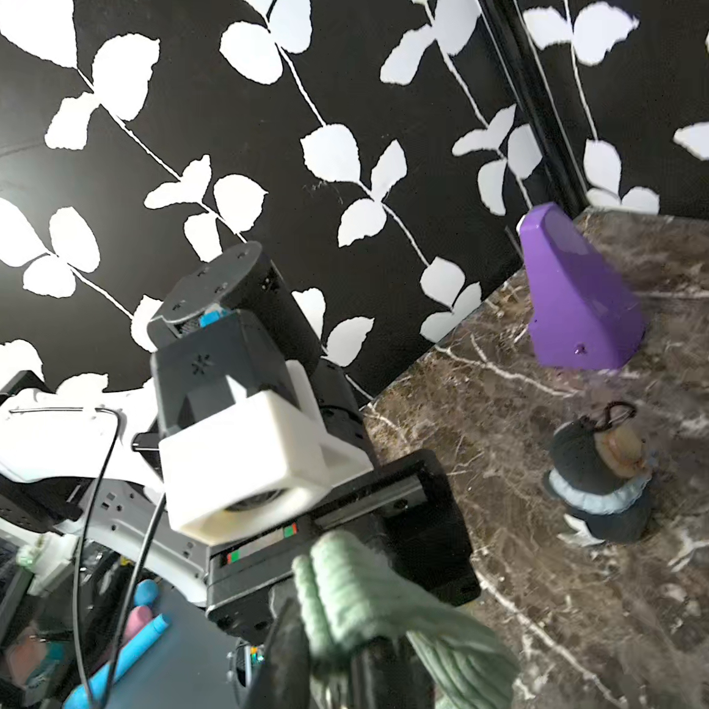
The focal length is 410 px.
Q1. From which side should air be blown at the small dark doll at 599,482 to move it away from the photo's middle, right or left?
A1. Left

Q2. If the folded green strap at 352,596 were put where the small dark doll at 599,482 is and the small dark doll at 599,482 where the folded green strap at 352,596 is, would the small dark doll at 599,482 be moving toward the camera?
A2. Yes

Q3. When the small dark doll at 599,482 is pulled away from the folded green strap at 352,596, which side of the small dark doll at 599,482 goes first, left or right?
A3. Right

